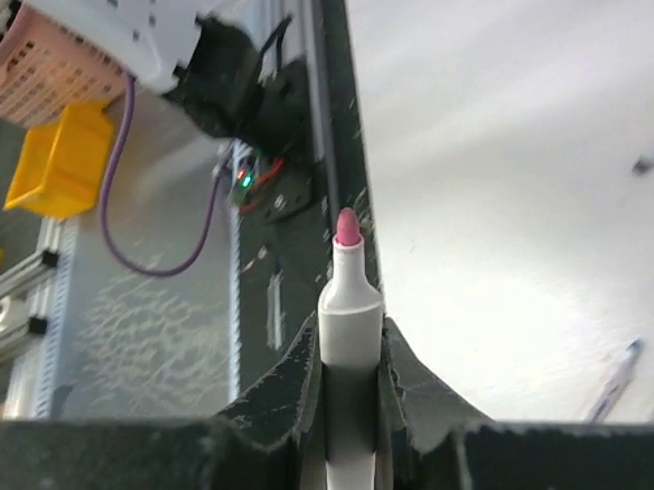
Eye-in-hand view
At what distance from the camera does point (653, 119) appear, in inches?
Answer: 12.8 in from the camera.
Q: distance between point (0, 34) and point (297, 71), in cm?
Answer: Straight line: 50.5 cm.
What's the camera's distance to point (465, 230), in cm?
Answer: Maybe 38.7 cm.
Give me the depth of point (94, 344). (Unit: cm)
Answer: Estimated at 65.2 cm.
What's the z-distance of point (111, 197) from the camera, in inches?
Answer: 30.0 in, roughly.
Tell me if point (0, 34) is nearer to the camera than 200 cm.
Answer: yes
